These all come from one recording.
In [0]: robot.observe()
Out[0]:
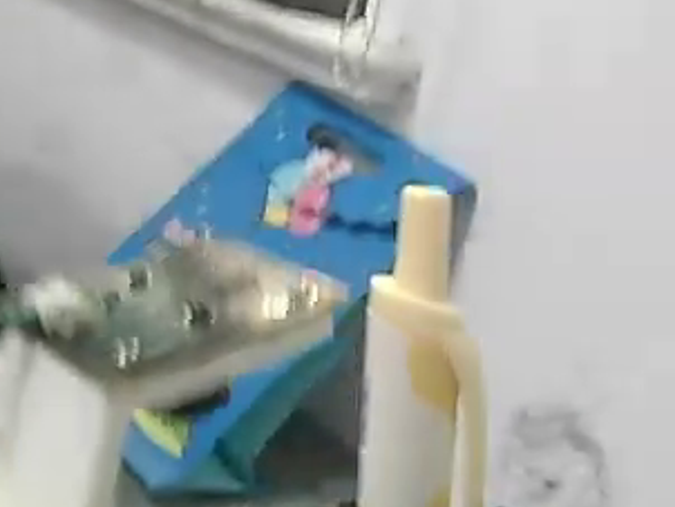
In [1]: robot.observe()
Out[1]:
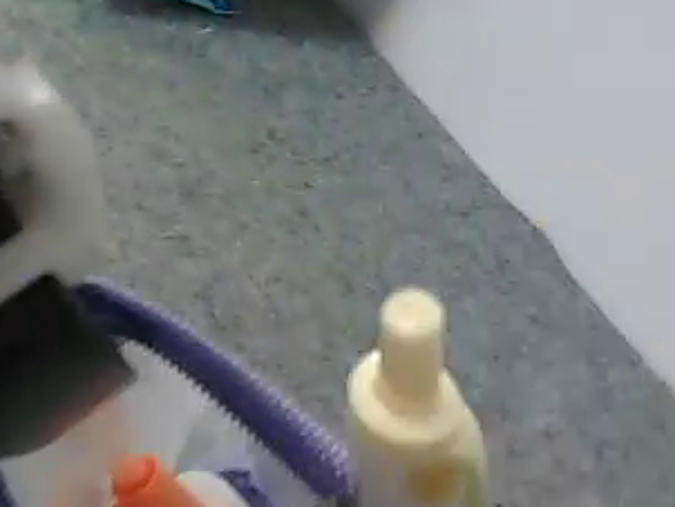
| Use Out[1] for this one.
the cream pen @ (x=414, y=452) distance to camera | 101 millimetres |
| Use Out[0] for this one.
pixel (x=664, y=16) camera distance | 520 millimetres |
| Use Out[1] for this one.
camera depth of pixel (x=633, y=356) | 473 millimetres |
